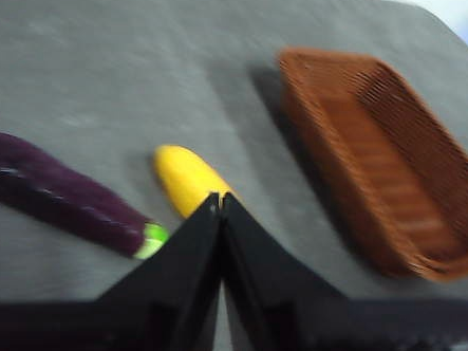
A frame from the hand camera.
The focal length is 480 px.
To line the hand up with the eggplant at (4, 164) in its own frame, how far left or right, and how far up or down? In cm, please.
Left 14.7 cm, down 7.7 cm

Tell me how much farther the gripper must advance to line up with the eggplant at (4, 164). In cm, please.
18.1 cm

